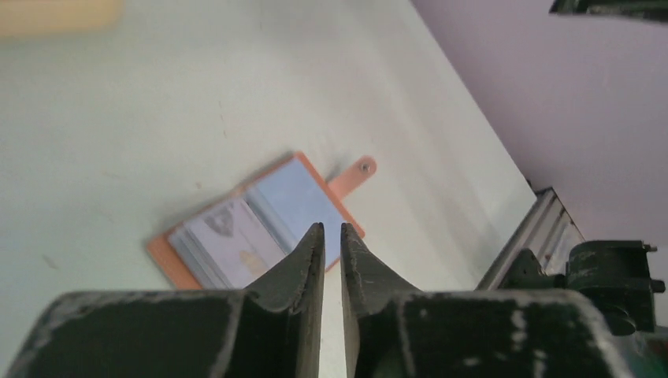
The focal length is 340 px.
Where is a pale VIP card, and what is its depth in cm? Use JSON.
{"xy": [230, 234], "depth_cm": 25.8}
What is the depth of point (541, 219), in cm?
57.7
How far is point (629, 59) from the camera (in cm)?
51.1
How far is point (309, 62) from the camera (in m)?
0.399
